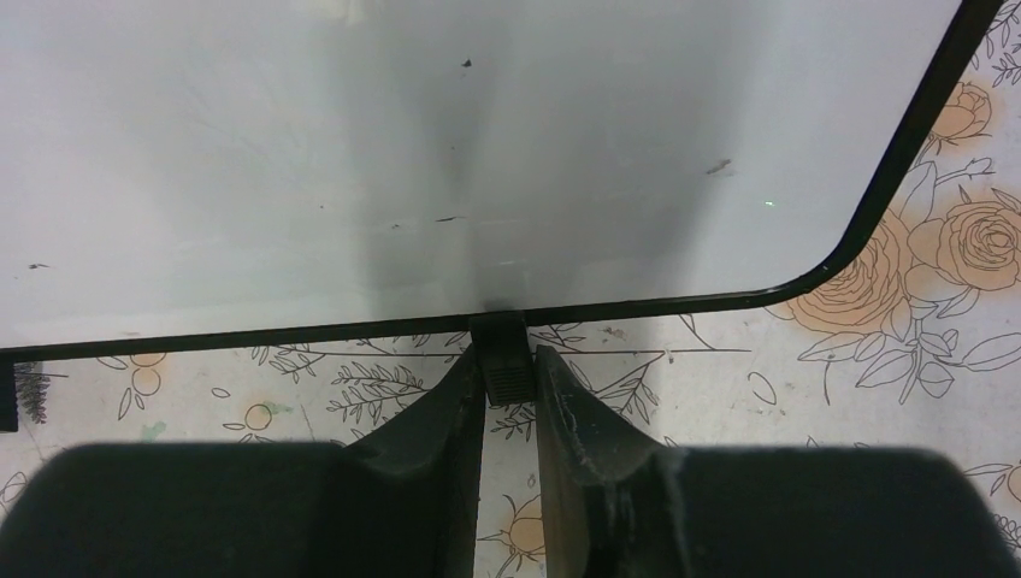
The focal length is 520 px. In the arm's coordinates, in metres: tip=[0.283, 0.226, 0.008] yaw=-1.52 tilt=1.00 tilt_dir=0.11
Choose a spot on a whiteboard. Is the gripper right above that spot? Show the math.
Whiteboard: pixel (291, 163)
Spot straight below the gripper: (512, 358)
Error right in the image: about -0.032 m
Error up in the image: about 0.035 m
Image right, in the arm's axes = (cos(yaw), sin(yaw)) = (cos(-1.52), sin(-1.52)) = (0.051, -0.999)
Image up, in the arm's axes = (-sin(yaw), cos(yaw)) = (0.999, 0.051)
Move = error right * image right + error up * image up = -0.032 * (0.051, -0.999) + 0.035 * (0.999, 0.051) = (0.033, 0.034) m
Goal = tip + move = (0.283, 0.226) + (0.033, 0.034) = (0.316, 0.260) m
Distance to move = sqrt(0.033^2 + 0.034^2) = 0.047 m
Lined up (within 0.02 m)? 0.047 >= 0.02, so no
